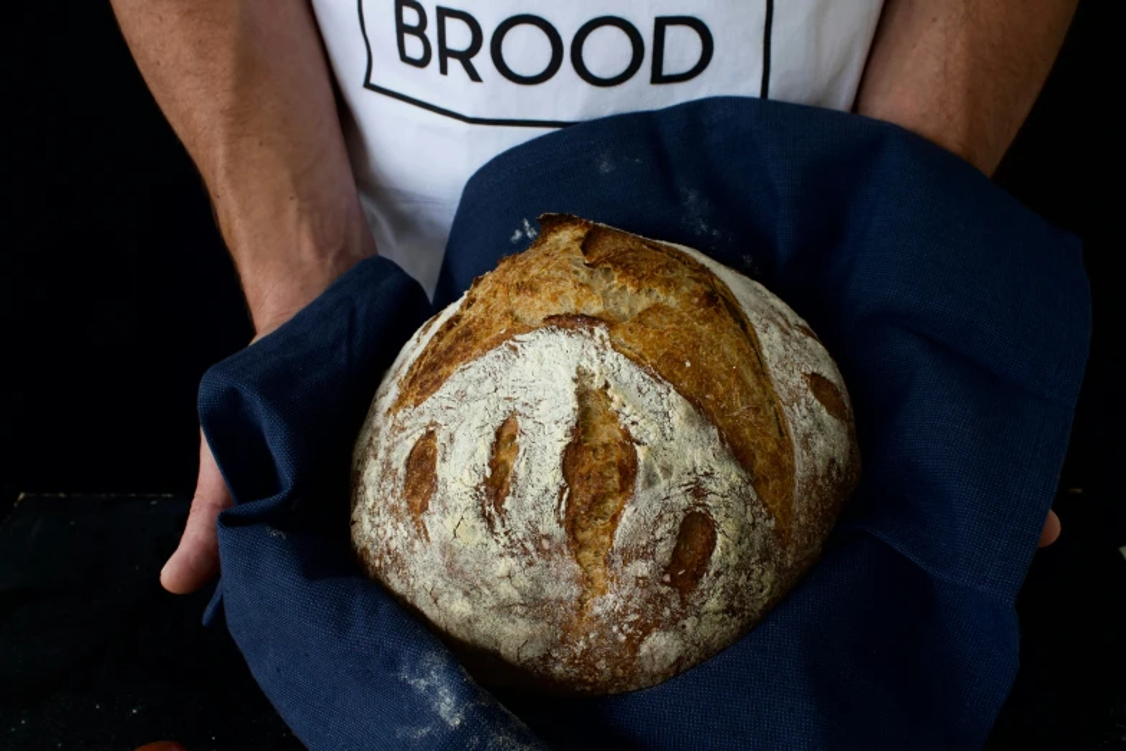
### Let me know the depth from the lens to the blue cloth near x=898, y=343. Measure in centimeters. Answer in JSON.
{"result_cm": 71.3}

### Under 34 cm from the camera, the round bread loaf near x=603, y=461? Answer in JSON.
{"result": false}

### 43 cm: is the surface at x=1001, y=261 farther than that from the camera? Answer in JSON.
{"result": true}

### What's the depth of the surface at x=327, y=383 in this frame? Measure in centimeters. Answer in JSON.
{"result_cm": 71.5}

